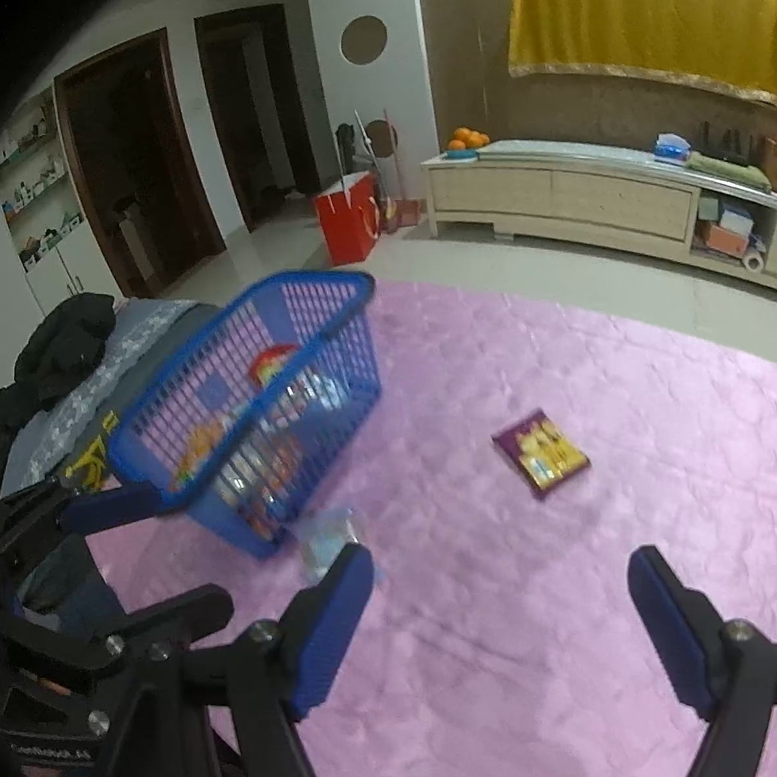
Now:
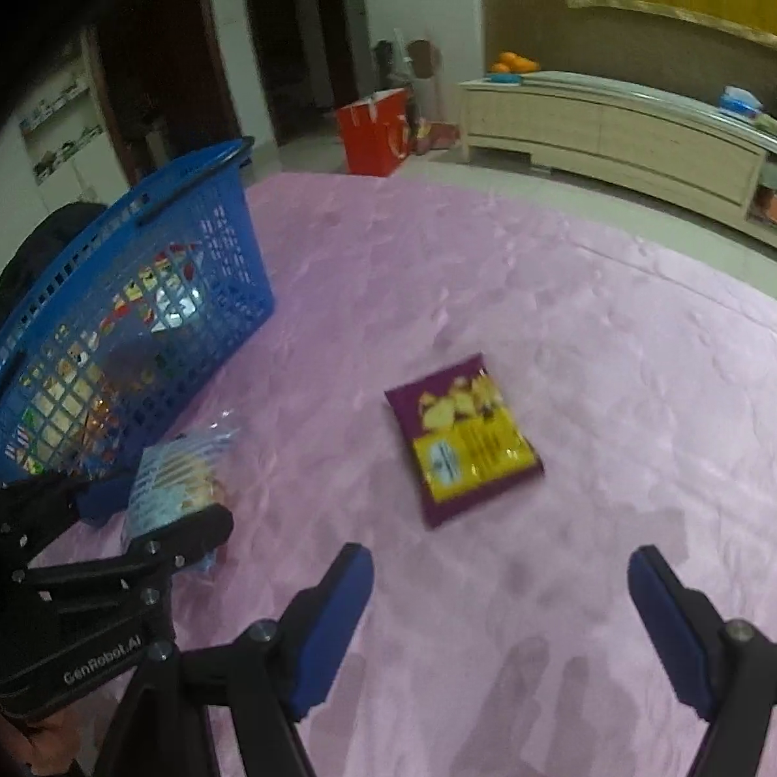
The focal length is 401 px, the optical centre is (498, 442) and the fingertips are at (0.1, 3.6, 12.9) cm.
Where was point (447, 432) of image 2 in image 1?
[537, 452]
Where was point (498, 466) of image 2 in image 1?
[568, 464]
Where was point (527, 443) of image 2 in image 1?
[579, 451]
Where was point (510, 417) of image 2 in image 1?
[567, 439]
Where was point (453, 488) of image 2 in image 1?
[548, 480]
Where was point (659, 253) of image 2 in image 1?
[627, 325]
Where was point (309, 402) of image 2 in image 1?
[441, 449]
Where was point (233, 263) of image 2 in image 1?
[360, 367]
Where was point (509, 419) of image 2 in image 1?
[567, 440]
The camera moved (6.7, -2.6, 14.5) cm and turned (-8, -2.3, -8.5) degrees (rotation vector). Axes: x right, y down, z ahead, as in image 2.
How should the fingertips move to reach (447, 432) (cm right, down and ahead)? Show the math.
In image 1: (537, 452)
Lens distortion: small
Corrected for the turn = (537, 452) rotated by (8, 2.3, 8.5) degrees = (556, 403)
Parallax in x = 556 − 447 = 109 px
Pixels from centre = 556 − 498 = 58 px
Depth = (focal length × move right − pixels from centre × move ahead) / parallax = (401 × 6.7 − 58 × 14.5) / 109 = (2686.7 − 841) / 109 = 1845.7 / 109 = 16.9 cm
Right of the camera = (x − centre x) × depth / focal length = (447 − 498) × 16.9 / 401 = -2.1 cm
Down from the camera = (y − centre y) × depth / focal length = (432 − 442) × 16.9 / 401 = -0.4 cm
Offset = (right, down, depth) − fingertips = (-2.1, -0.4, 16.9) − (0.1, 3.6, 12.9) = (-2.2, -4.0, 4.0) cm
Between the fingers? no
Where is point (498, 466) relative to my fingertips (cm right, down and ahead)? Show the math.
In image 1: (568, 464)
Lens distortion: small
Corrected for the turn = (568, 464) rotated by (8, 2.3, 8.5) degrees = (585, 419)
Parallax in x = 585 − 498 = 87 px
Pixels from centre = 585 − 498 = 87 px
Depth = (focal length × move right − pixels from centre × move ahead) / parallax = (401 × 6.7 − 87 × 14.5) / 87 = (2686.7 − 1261.5) / 87 = 1425.2 / 87 = 16.4 cm
Right of the camera = (x − centre x) × depth / focal length = (498 − 498) × 16.4 / 401 = 0.0 cm
Down from the camera = (y − centre y) × depth / focal length = (466 − 442) × 16.4 / 401 = 1.0 cm
Offset = (right, down, depth) − fingertips = (0.0, 1.0, 16.4) − (0.1, 3.6, 12.9) = (-0.1, -2.6, 3.5) cm
Between the fingers? no
